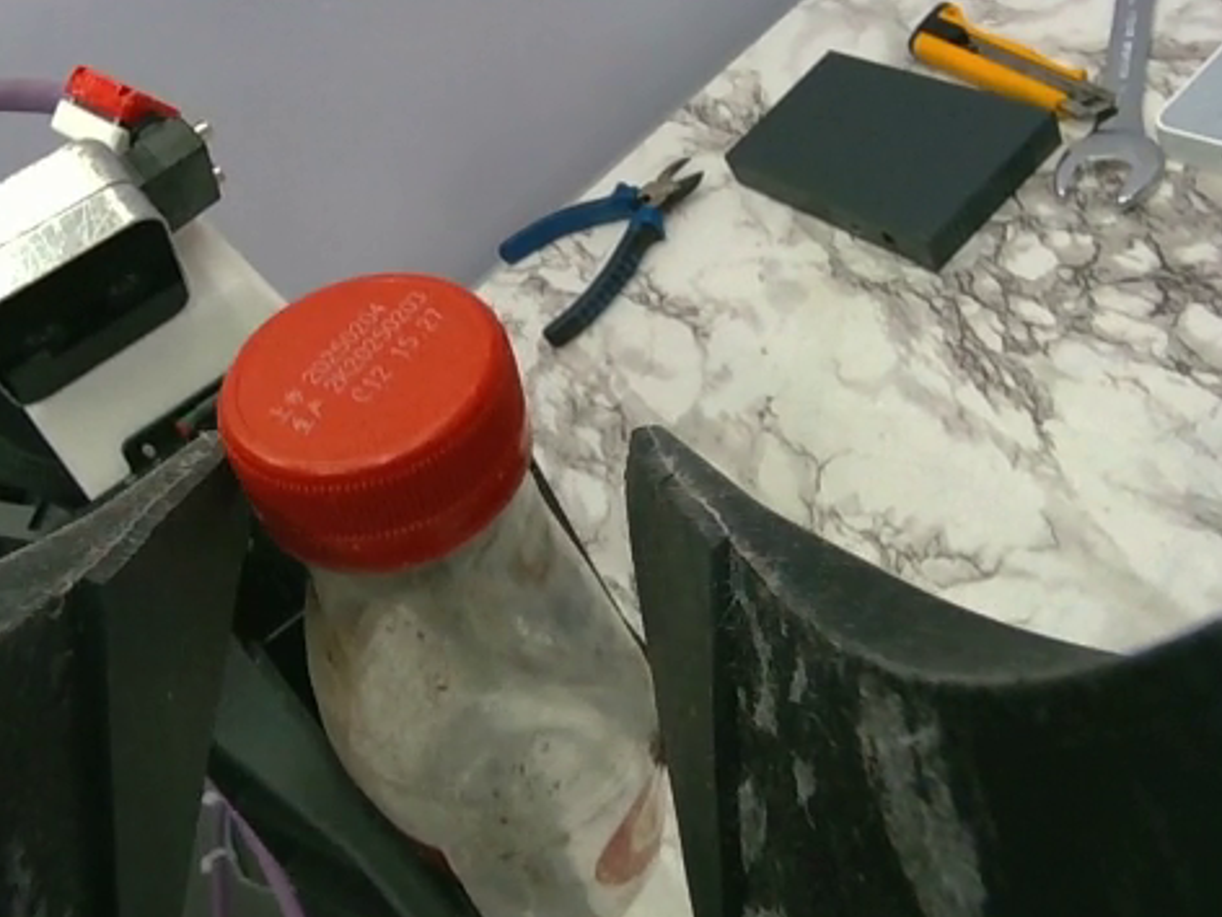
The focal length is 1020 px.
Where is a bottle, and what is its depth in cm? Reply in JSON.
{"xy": [480, 674], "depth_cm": 15.4}
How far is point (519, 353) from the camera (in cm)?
67.2
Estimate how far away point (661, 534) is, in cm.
11.9
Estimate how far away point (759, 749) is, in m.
0.080
